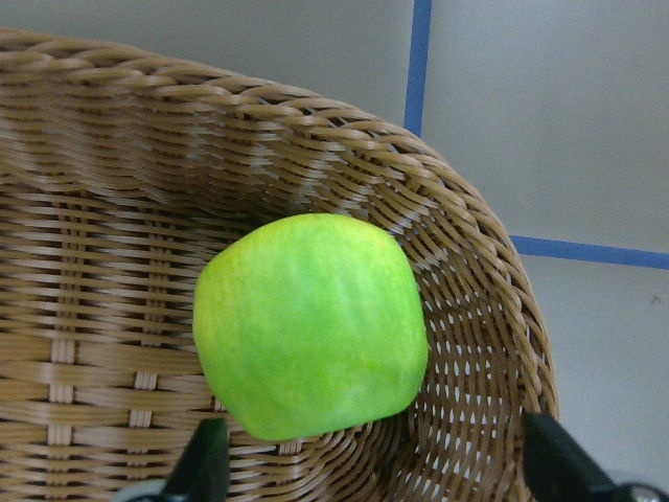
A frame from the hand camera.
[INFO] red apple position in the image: no red apple in view
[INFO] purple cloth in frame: no
